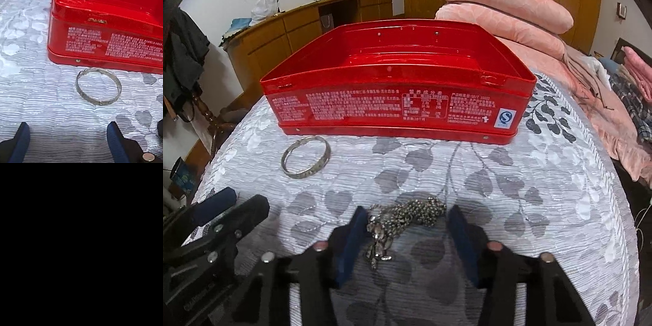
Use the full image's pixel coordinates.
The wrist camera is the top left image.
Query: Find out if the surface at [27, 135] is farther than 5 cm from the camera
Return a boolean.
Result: True
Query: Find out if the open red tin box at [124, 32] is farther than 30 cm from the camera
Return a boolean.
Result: False
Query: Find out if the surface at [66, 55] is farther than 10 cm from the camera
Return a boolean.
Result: True
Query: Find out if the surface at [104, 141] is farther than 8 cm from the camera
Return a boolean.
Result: True
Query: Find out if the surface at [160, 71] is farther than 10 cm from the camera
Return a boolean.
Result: True
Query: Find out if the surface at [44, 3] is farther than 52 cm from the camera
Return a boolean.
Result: False
